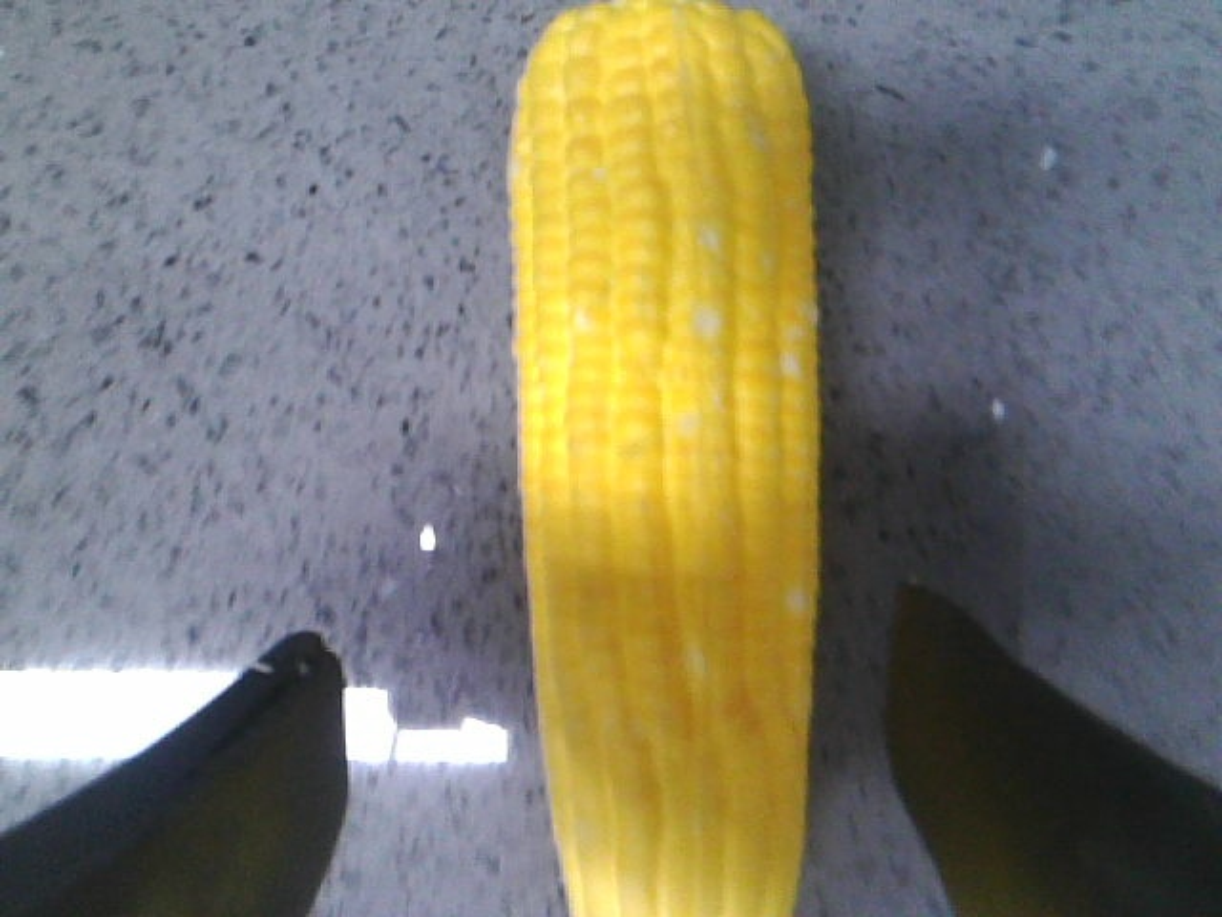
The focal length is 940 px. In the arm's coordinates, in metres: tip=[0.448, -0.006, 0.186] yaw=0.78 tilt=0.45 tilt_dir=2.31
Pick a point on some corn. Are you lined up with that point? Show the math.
Corn: at (659, 157)
Spot straight below the gripper: (624, 664)
Error right in the image ≈ 0.007 m
Error up in the image ≈ 0.075 m
Image right, in the arm's axes = (cos(yaw), sin(yaw)) = (cos(0.78), sin(0.78)) = (0.711, 0.703)
Image up, in the arm's axes = (-sin(yaw), cos(yaw)) = (-0.703, 0.711)
Move = error right · image right + error up · image up = 0.007 · (0.711, 0.703) + 0.075 · (-0.703, 0.711) = (-0.048, 0.058) m
Goal = tip + move = (0.448, -0.006) + (-0.048, 0.058) = (0.400, 0.052) m
Distance to move = √((-0.048)² + 0.058²) = 0.075 m
Lined up (within 0.02 m)? 0.075 ≥ 0.02, so no
